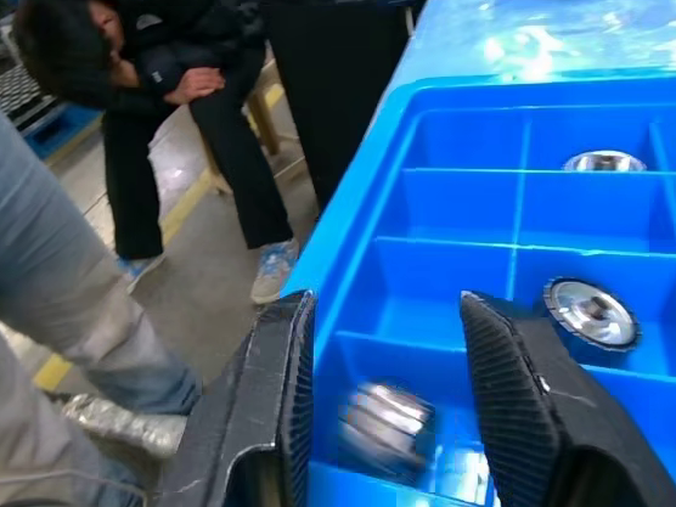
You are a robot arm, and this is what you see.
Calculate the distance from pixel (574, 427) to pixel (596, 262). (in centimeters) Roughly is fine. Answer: 12 centimeters.
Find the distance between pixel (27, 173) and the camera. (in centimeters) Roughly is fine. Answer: 60 centimeters.
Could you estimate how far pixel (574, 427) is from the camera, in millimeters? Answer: 61 millimeters.
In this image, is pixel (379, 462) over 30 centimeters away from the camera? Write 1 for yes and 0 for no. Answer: 0
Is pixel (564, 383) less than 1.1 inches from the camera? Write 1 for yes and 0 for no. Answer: 0
